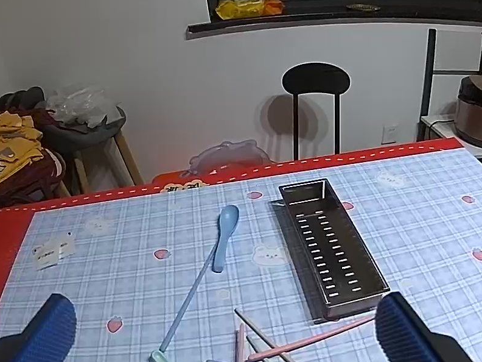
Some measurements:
Prompt: The perforated metal utensil tray @ (349, 283) — how wide is it in reality (meters)? No need to be exact. Leave out the unit.
Response: 0.09

